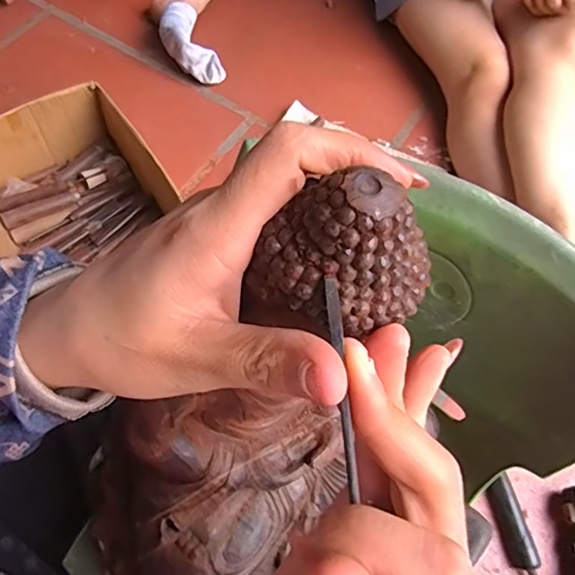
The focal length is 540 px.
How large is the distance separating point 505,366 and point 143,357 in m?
0.28

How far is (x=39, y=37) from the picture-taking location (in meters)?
1.00

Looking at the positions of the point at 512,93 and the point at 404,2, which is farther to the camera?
the point at 404,2

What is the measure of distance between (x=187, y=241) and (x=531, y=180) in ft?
2.46

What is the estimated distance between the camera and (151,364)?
173mm

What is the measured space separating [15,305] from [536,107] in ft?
2.79

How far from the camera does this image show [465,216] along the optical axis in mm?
324

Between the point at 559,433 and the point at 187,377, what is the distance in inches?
11.78

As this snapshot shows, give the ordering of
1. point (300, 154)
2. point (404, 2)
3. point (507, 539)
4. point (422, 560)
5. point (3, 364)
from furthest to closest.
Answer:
point (404, 2) → point (507, 539) → point (3, 364) → point (300, 154) → point (422, 560)

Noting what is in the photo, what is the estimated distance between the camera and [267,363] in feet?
0.51

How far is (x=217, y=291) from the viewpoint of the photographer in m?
0.17

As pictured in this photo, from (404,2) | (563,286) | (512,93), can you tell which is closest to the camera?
(563,286)

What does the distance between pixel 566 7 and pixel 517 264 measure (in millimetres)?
739

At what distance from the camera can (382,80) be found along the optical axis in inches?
41.38

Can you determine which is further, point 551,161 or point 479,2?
point 479,2

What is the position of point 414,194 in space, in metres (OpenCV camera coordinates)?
(0.075, -0.056, 0.328)

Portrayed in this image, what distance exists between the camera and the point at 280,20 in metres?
1.09

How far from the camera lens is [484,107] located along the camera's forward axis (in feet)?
2.92

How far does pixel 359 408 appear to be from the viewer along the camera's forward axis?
0.15m

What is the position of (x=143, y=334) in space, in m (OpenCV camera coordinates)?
(-0.047, 0.015, 0.170)

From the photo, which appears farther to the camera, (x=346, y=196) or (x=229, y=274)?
(x=229, y=274)

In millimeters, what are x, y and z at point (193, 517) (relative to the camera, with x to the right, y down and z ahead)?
(-51, 122, 287)

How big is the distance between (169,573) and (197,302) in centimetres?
18.4
